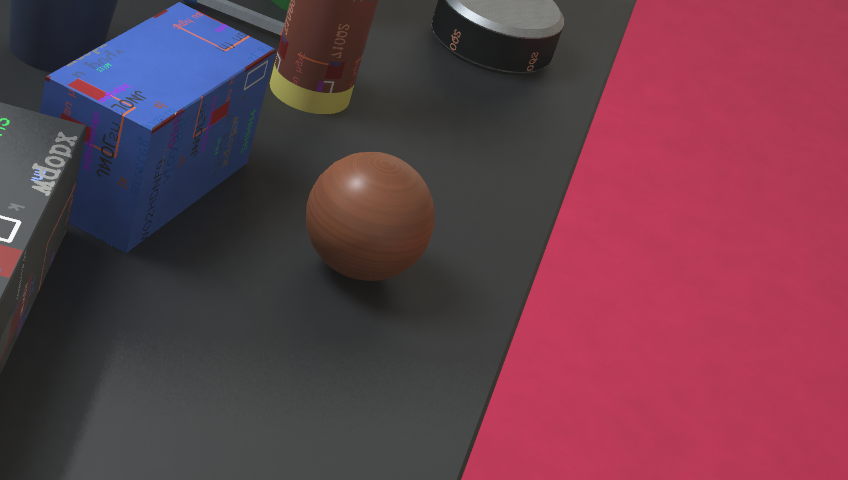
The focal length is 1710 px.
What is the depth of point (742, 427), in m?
2.268
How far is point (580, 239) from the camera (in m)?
2.543
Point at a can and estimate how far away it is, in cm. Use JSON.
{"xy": [500, 33], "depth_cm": 111.0}
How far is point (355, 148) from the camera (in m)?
1.004
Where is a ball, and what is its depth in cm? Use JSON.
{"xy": [370, 216], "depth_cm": 85.4}
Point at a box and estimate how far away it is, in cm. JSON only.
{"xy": [158, 119], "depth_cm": 82.9}
